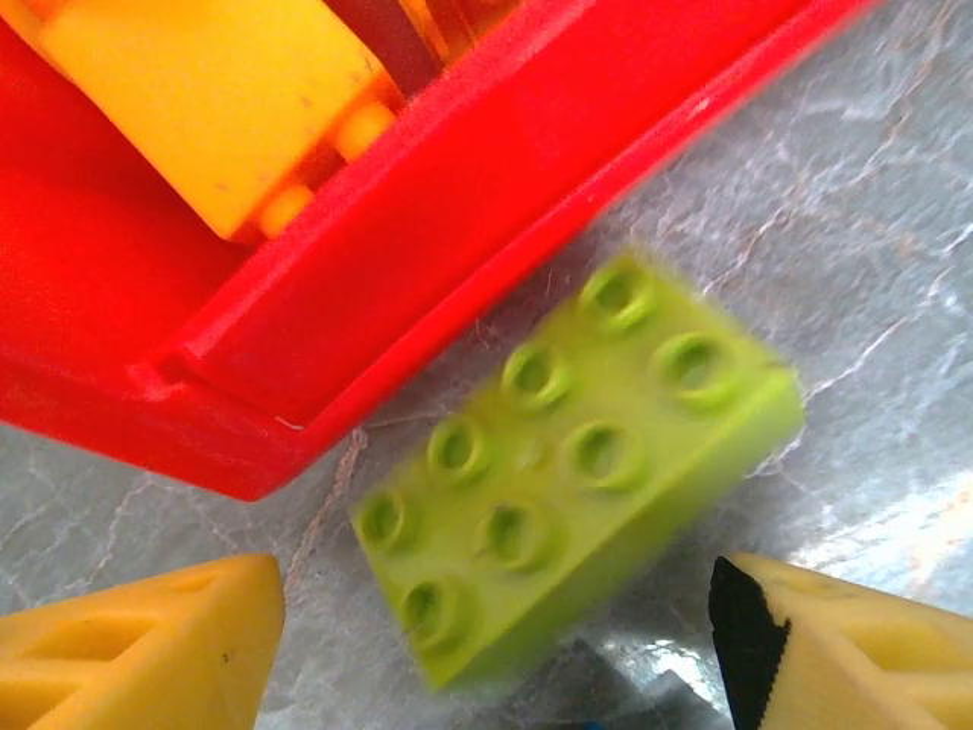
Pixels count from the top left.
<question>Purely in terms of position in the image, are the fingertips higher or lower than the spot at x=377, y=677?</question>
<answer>Higher.</answer>
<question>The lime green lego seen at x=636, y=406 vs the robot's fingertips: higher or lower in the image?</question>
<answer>Higher.</answer>
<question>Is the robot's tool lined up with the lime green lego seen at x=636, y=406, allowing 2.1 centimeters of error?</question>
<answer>No.</answer>
